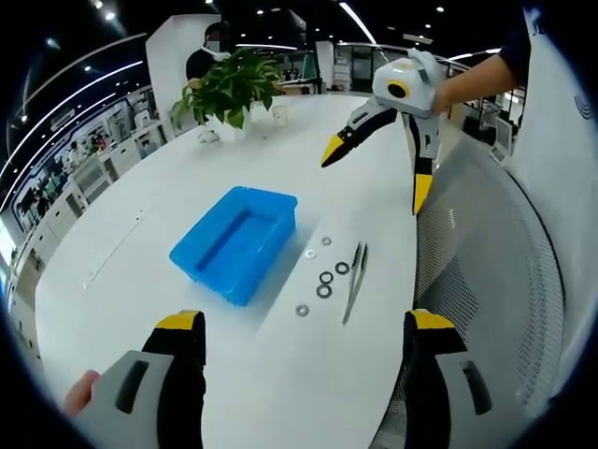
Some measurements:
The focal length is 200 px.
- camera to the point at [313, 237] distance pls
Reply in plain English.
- The point at [313, 237] is at a depth of 29.7 centimetres.
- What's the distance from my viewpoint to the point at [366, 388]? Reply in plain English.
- The camera depth at the point at [366, 388] is 14.1 centimetres.
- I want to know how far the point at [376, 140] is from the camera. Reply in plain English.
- In this image, the depth of the point at [376, 140] is roughly 57.6 centimetres.
